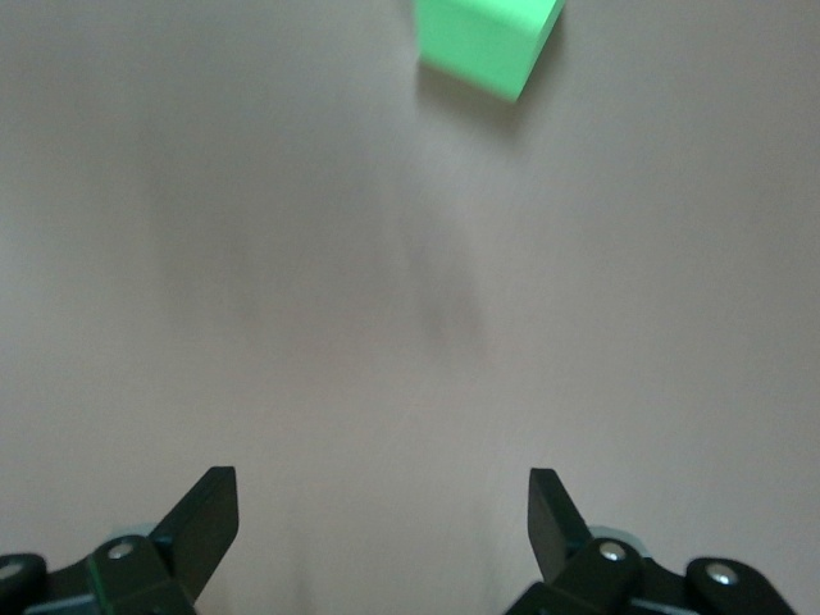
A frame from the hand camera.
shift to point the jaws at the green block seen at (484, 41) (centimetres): 4 to the right, 18 up
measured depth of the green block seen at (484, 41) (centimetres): 23
